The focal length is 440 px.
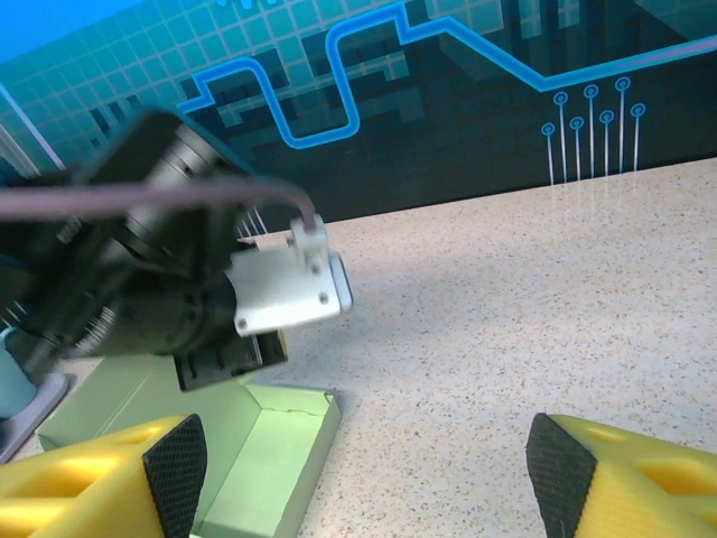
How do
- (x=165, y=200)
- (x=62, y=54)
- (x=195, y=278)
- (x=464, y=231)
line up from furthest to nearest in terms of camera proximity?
(x=62, y=54) > (x=464, y=231) > (x=195, y=278) > (x=165, y=200)

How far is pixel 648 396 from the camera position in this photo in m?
0.363

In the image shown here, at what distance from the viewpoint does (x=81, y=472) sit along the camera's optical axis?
7.1 cm

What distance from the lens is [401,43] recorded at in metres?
0.582

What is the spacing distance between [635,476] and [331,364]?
45.7 cm

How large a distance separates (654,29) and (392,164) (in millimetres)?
365

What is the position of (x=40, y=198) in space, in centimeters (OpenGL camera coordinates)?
(-11.2, 2.6, -15.2)

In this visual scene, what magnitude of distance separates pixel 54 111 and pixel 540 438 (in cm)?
94.0

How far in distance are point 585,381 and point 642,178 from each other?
356mm

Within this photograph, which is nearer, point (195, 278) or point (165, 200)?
point (165, 200)

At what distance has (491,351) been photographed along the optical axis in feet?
1.482

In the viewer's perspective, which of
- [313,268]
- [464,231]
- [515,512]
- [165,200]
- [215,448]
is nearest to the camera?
[165,200]

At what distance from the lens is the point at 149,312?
0.214 metres

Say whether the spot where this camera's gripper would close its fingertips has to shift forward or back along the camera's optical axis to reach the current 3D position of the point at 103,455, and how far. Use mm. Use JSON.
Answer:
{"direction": "back", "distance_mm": 21}

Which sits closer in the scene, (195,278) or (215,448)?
(195,278)

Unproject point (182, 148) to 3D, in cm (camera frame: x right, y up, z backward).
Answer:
(-7.6, 5.4, -18.7)

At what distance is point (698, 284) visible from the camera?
43.3cm

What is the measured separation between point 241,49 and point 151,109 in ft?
1.714

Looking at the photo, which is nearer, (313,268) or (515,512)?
(313,268)

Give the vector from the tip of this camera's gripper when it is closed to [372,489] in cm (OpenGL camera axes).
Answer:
(0.9, -15.2, -28.4)

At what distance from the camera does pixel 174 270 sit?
20.2 centimetres

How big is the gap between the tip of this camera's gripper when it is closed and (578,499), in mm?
41

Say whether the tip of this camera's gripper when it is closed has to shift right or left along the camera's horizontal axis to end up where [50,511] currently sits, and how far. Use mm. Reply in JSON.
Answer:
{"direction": "left", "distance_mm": 42}

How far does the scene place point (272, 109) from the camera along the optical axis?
26.65 inches

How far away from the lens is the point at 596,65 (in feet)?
1.806

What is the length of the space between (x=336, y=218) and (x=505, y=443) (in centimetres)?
50.0

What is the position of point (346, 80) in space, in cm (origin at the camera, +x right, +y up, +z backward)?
(-1.9, 27.7, -62.6)
